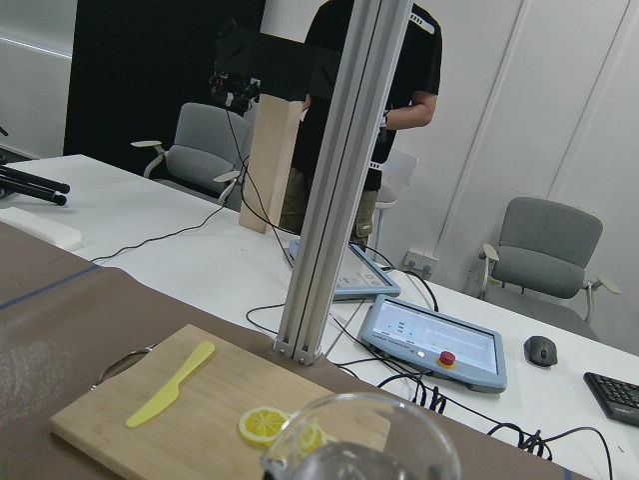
Could you tell me how far apart pixel (393,225) and pixel (557,104) really are (cm)?
98.8cm
From this vantage point, how far off is pixel (317,307) (cm)?
65.3cm
depth of pixel (335,357)
Report lengths in cm.
90.6cm
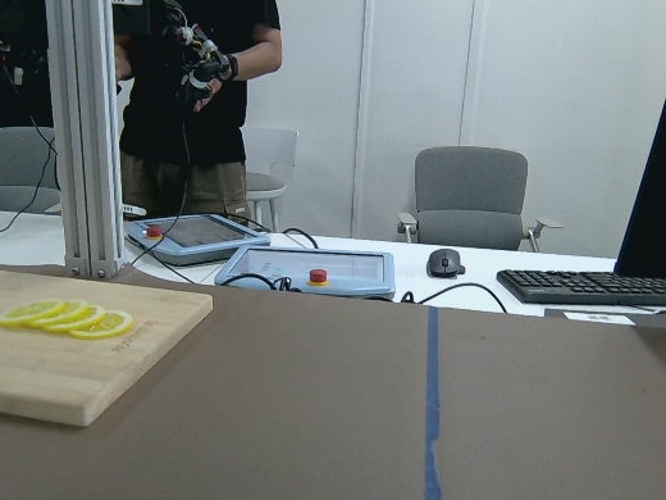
Could you tell me how far apart pixel (346,336) and pixel (516,153) really are (cm)?
194.6cm
From this vantage point, how far off is pixel (284,141) (cm)?
242.5cm
depth of pixel (154,332)
Report lengths in cm.
52.3cm
